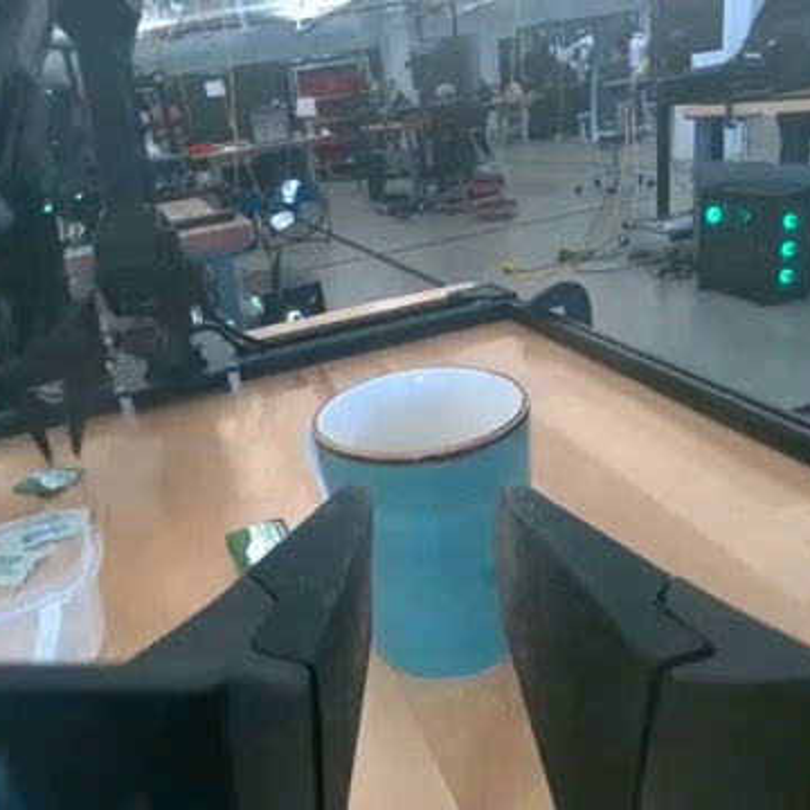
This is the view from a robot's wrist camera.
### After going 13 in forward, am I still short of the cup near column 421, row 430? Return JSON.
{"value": false}

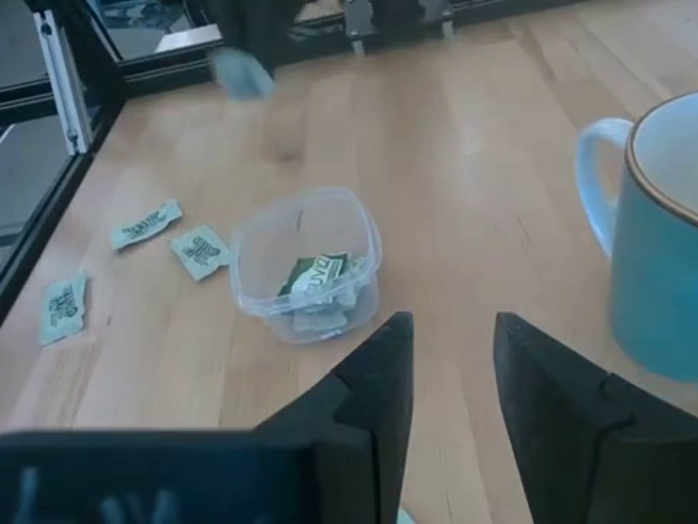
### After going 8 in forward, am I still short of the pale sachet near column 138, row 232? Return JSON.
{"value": true}

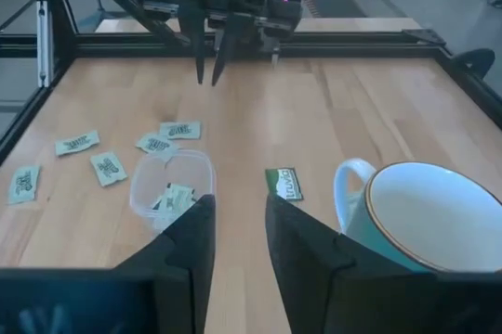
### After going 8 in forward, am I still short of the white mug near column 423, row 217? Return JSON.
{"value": false}

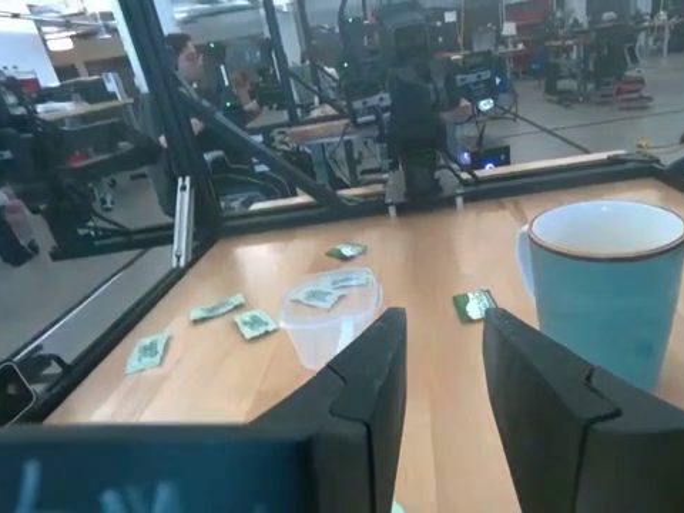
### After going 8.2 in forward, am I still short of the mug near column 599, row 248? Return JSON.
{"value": false}

